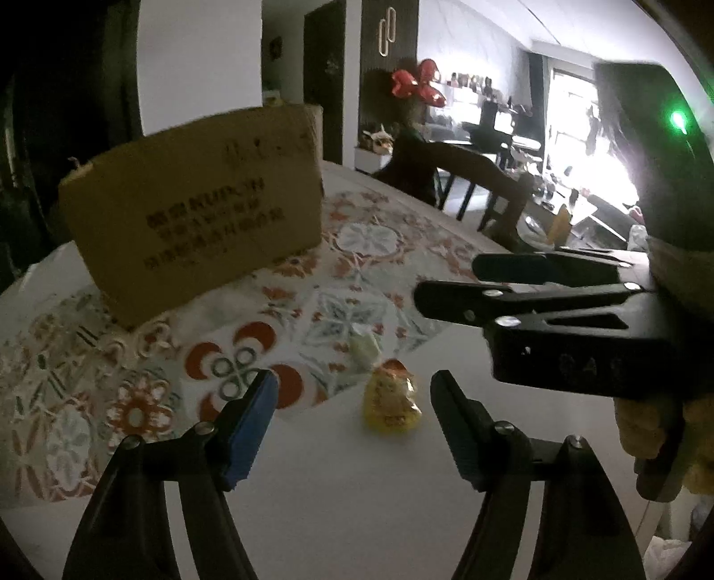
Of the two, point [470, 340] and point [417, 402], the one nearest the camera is point [417, 402].
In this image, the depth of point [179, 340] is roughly 19.0 cm.
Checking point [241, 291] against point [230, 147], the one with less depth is point [230, 147].
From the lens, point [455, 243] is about 30.8 cm away.
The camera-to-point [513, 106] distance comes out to 265.5 cm.
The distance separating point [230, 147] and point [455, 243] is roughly 26.1 cm.
